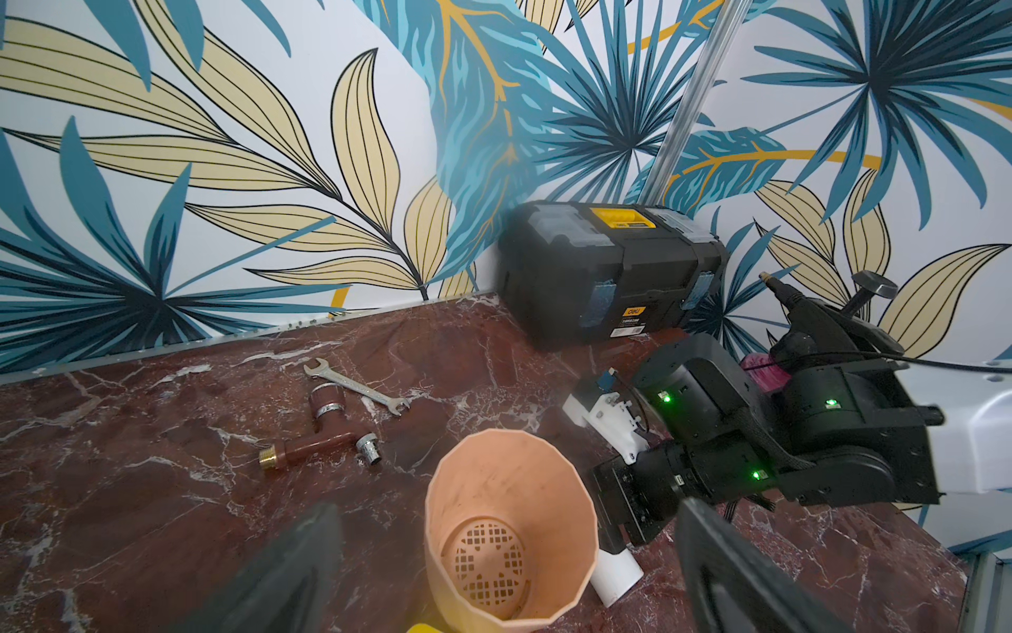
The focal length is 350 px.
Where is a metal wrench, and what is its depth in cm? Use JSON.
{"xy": [321, 372], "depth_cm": 46.8}
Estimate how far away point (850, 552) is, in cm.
46.1
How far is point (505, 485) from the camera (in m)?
0.359
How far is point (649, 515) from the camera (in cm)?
31.4
